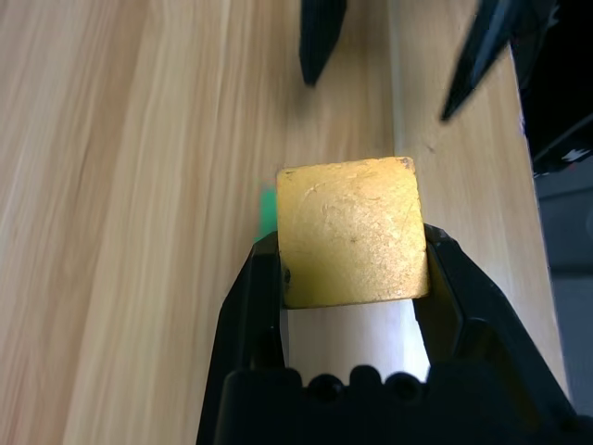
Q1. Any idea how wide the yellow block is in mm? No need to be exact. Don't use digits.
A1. forty-one millimetres

